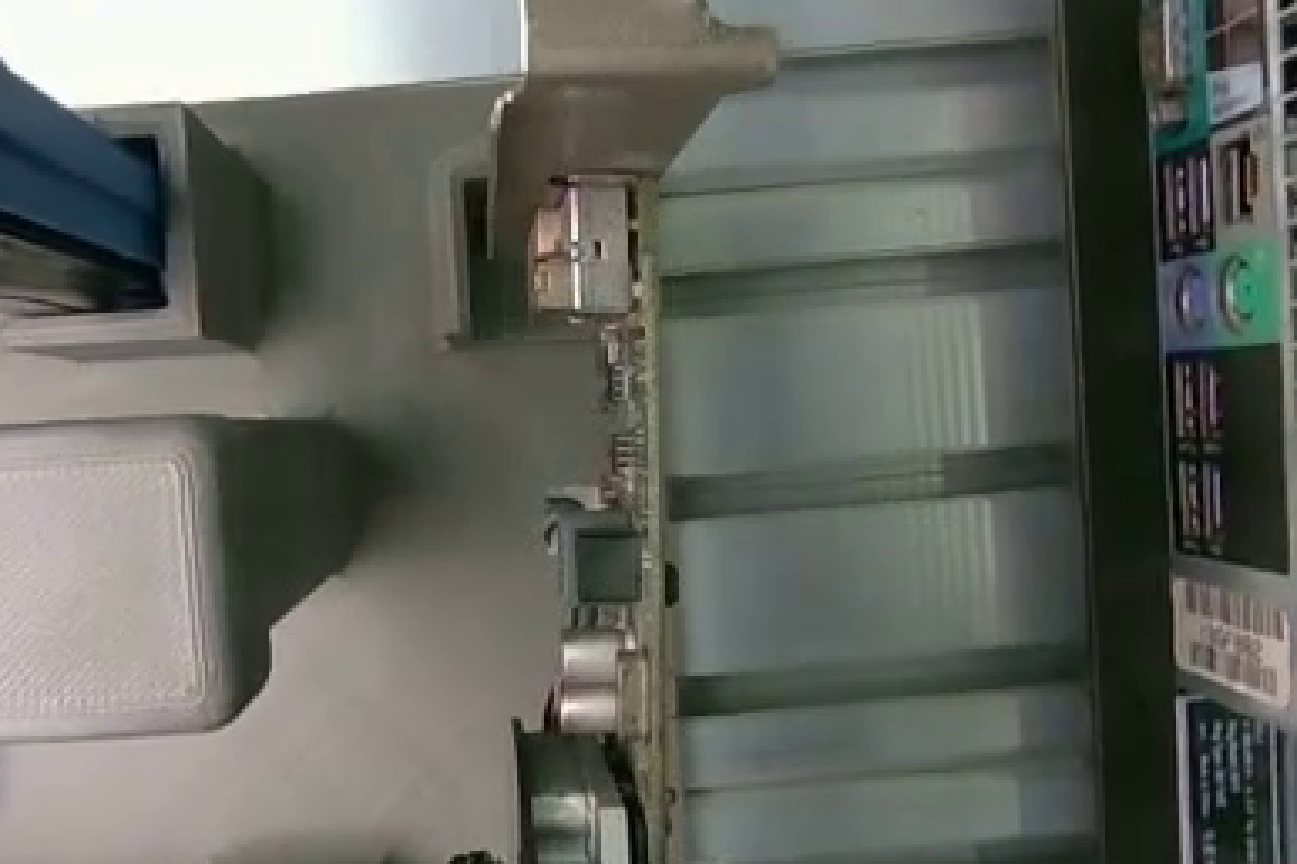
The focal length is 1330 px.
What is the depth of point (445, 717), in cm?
26.1
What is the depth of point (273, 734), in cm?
26.1
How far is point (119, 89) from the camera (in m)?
0.256
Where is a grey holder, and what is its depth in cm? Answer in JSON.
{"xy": [109, 566], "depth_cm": 11.6}
